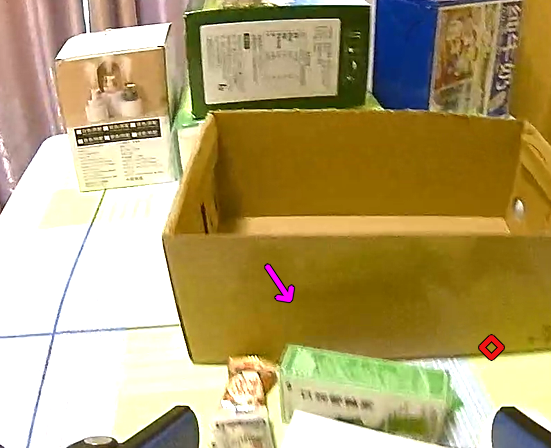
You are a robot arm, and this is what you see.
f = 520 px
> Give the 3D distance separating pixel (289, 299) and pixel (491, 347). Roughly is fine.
Straight line: 179 mm.
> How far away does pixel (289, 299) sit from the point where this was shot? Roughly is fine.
371 mm or so.
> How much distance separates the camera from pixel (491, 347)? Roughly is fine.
Pixel (491, 347) sits about 398 mm away.
